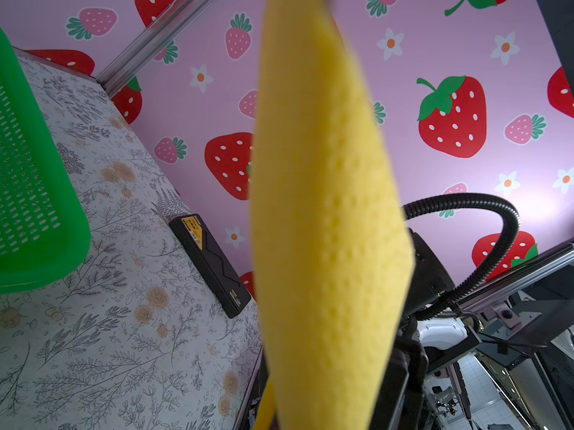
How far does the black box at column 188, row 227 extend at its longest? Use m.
0.243

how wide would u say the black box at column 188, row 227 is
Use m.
0.073

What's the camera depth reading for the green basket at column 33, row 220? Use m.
0.260

